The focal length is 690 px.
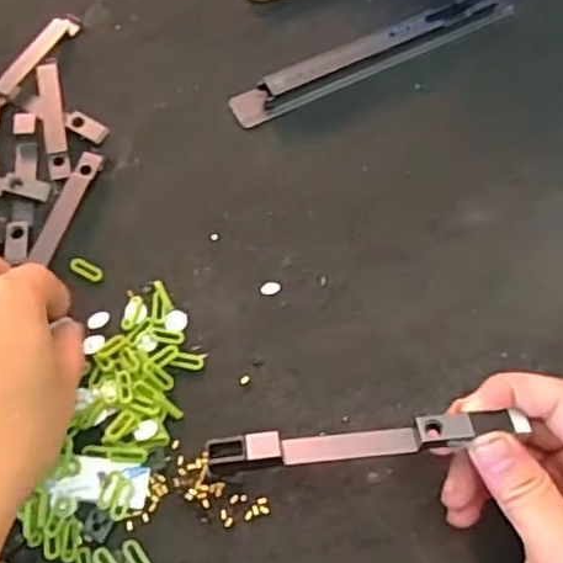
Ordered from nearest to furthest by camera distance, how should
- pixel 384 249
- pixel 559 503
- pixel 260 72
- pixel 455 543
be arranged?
pixel 559 503 < pixel 455 543 < pixel 384 249 < pixel 260 72

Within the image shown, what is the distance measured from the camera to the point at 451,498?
1.054ft

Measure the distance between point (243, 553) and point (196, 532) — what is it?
0.025 meters

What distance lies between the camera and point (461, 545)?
33.8cm

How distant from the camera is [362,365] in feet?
1.229

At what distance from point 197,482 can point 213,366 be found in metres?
0.061

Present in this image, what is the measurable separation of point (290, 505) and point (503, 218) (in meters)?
0.203

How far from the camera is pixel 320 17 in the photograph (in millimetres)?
471

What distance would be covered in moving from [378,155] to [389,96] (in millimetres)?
43

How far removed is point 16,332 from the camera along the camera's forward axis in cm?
28.0

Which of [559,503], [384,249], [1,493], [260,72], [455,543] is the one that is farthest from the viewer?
[260,72]

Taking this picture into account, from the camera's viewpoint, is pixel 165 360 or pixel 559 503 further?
pixel 165 360

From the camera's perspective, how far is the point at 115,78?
0.444 meters

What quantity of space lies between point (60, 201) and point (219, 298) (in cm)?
10.9

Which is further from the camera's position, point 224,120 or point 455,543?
point 224,120

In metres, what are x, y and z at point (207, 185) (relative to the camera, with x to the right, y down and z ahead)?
(-0.044, -0.058, 0.415)

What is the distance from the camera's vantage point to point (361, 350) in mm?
377

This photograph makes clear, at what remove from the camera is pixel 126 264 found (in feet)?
1.288

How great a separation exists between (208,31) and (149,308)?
0.664 feet

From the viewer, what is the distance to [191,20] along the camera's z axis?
46.7 cm

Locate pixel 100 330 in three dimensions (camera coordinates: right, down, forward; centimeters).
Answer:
(-9.9, 2.7, 37.5)

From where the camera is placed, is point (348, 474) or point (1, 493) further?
point (348, 474)

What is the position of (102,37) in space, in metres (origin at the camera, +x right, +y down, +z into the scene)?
(-0.119, -0.162, 0.457)
